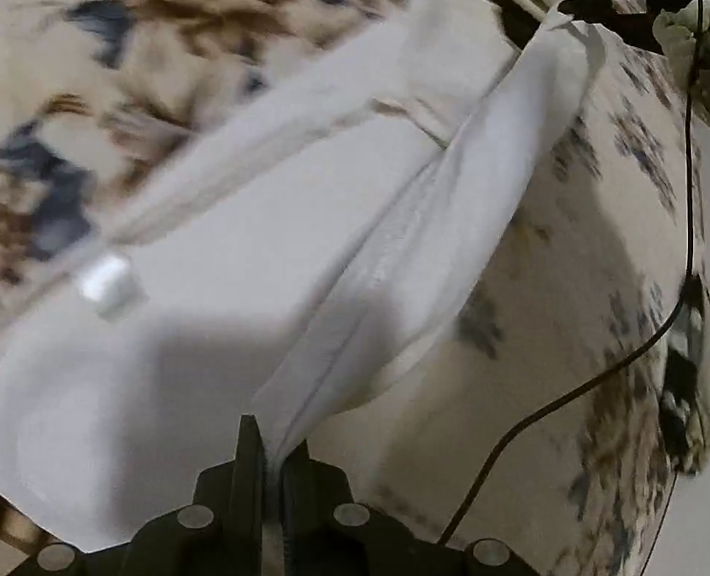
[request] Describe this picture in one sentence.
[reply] A dark gripper pinches a piece of white cloth lying on a floral-patterned surface, with a thin dark cord running along the right side.
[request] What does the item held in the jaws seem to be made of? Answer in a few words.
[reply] White fabric
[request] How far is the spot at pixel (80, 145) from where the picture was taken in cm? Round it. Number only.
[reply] 21
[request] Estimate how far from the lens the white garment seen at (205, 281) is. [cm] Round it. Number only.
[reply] 23
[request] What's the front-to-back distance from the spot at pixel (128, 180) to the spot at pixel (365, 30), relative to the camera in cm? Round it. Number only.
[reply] 13
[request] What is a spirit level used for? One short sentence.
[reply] It shows whether a surface is level or upright.
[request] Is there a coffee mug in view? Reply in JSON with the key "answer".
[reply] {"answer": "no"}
